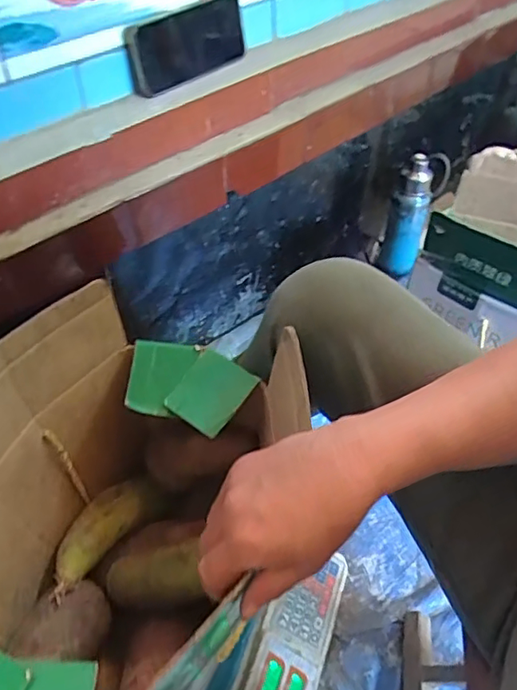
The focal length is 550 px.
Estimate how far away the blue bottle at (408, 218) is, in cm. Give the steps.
Edge pixels: (437, 152), (388, 275)
Real span ≈ 25.4 cm
Apparent span = √((437 - 388)² + (275 - 152)²) = 132 px
Distance = focal length × real span / apparent span = 550 × 25.4 / 132 = 105.8 cm
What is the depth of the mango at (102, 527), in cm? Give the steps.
Edge pixels: (54, 576), (156, 487)
Real span ≈ 14.6 cm
Apparent span = √((156 - 54)² + (576 - 487)²) = 135 px
Distance = focal length × real span / apparent span = 550 × 14.6 / 135 = 59.5 cm
